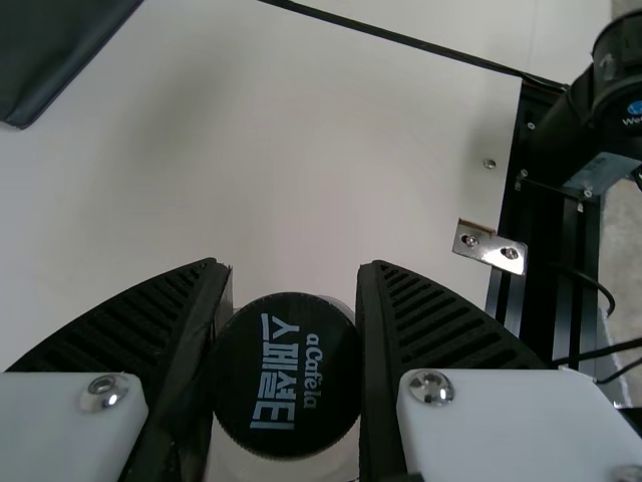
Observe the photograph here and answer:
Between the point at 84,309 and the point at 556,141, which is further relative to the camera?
the point at 556,141

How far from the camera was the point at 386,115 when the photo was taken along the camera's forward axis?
1.409 feet

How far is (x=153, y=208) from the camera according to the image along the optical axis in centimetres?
36.0

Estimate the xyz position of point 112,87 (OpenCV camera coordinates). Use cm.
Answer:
(-22.3, -15.7, 41.5)

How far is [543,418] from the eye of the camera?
0.205ft

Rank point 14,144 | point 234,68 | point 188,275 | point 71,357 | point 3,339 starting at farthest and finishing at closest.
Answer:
point 234,68, point 14,144, point 3,339, point 188,275, point 71,357

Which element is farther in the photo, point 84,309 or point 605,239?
point 605,239

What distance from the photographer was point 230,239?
1.159 feet

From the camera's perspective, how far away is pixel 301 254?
1.158ft

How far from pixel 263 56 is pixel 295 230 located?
8.89 inches

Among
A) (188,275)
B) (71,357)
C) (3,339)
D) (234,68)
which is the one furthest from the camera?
(234,68)

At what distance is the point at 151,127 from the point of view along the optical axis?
1.305 feet

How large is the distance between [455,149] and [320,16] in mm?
245

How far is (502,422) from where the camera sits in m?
0.062

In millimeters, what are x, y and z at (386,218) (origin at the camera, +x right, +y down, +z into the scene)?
(63, -16, 376)

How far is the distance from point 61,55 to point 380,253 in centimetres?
38.5

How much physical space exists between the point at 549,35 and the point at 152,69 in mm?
505

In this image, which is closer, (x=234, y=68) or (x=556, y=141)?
(x=556, y=141)

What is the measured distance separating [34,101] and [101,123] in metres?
0.066

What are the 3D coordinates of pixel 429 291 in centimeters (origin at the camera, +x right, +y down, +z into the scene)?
(2.9, 1.5, 10.4)

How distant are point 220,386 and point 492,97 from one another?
1.542ft

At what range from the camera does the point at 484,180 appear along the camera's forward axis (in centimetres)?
40.5

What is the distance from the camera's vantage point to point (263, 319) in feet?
0.325
